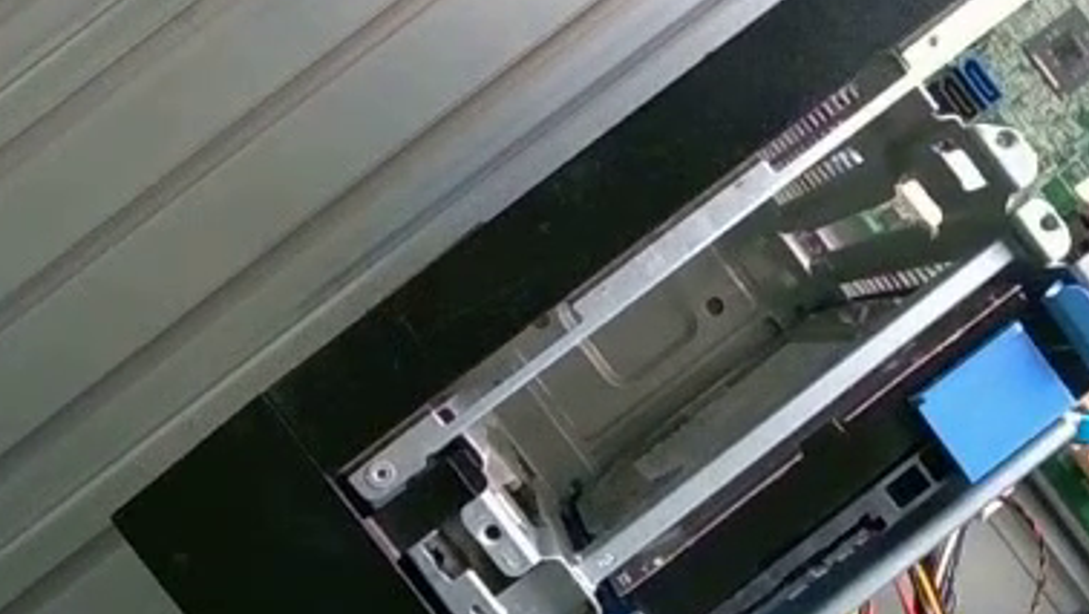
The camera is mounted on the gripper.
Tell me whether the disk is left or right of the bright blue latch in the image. left
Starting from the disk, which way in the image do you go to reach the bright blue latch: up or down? up
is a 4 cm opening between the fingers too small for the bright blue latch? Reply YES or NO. NO
